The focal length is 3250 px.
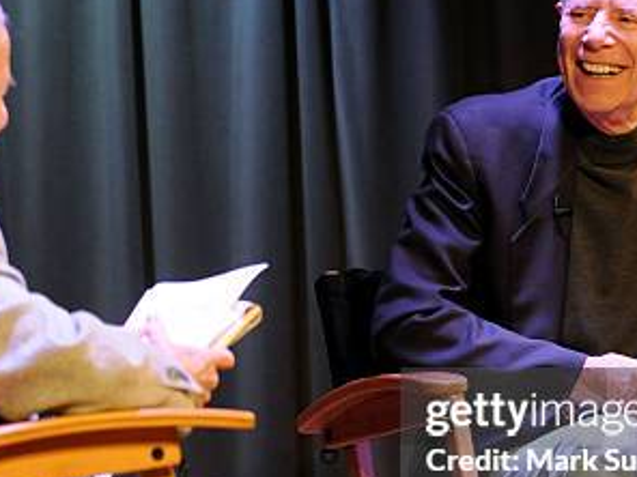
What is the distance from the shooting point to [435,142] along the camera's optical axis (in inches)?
241

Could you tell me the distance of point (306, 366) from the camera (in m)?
7.22

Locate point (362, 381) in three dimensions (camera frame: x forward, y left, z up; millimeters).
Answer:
(5485, -74, -242)

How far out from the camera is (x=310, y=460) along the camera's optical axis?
7.19 metres

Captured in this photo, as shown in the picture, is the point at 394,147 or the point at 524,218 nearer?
the point at 524,218

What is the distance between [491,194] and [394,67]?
1.36m

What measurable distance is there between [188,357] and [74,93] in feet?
8.62

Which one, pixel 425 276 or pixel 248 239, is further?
pixel 248 239

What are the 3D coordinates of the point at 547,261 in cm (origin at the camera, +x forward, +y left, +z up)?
(594, -42, -4)

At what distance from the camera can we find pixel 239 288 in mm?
4587

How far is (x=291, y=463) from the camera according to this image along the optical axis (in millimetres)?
7166

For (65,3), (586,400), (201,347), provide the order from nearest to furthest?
(201,347), (586,400), (65,3)

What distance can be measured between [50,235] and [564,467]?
198 cm

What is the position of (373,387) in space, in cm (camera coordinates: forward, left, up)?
(543, -9, -25)

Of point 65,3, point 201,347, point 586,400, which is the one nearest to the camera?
point 201,347

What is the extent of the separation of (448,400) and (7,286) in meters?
1.35

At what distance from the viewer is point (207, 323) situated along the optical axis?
454 cm

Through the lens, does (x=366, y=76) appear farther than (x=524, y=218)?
Yes

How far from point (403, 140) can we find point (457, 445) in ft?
7.08

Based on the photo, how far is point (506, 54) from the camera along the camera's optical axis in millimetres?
7425

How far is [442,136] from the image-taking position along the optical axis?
20.0ft

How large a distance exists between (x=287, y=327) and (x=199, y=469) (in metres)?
0.37

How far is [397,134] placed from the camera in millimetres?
7339
